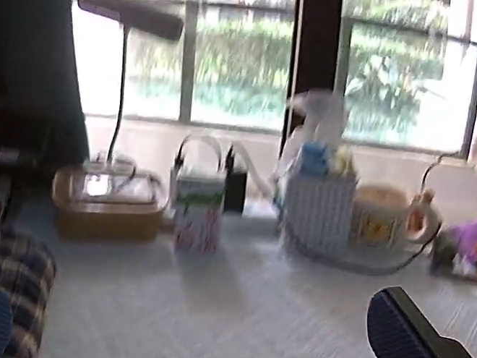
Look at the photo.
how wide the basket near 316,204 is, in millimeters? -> 98 mm
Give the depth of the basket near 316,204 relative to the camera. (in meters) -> 0.587 m
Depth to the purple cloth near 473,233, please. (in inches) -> 23.7 in
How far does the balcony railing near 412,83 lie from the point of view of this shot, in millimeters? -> 2041 mm
